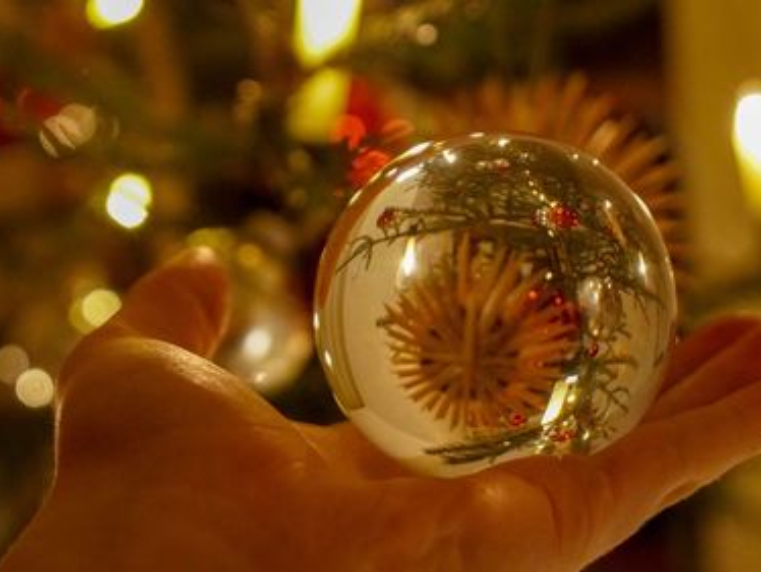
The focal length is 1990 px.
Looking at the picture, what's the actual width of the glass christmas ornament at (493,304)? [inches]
~3.0 in
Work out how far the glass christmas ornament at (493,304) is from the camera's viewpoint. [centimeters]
~47.7 cm
